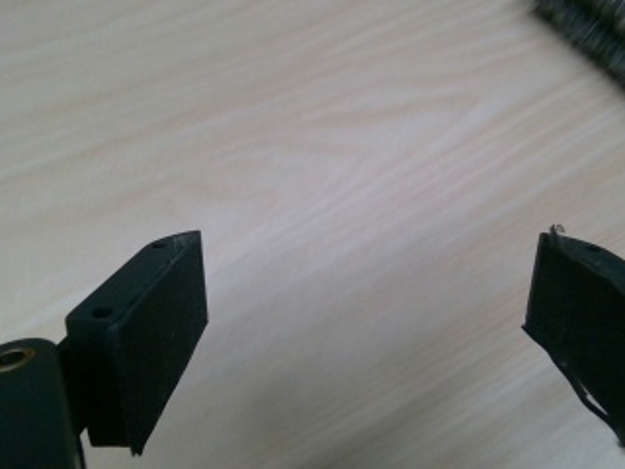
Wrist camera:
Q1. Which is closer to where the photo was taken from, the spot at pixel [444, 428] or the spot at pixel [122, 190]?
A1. The spot at pixel [444, 428] is closer to the camera.

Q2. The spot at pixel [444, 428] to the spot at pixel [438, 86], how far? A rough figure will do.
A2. My estimate is 5 in.

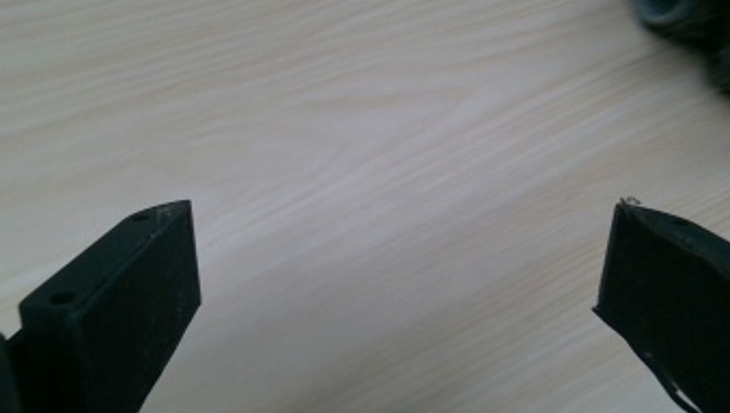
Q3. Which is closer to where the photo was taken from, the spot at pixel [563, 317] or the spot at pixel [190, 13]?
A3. The spot at pixel [563, 317] is closer to the camera.

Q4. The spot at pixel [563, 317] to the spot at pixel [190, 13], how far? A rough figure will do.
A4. My estimate is 8 in.

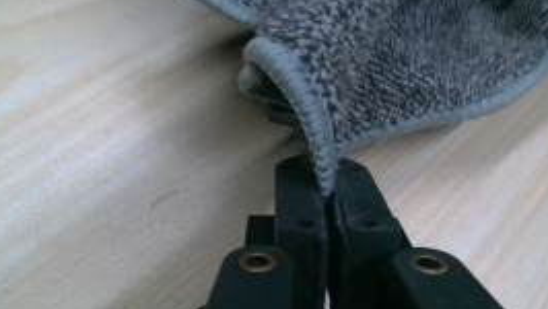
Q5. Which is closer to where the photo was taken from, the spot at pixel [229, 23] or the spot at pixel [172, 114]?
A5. The spot at pixel [172, 114] is closer to the camera.

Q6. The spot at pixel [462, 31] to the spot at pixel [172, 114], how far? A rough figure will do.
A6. My estimate is 4 in.

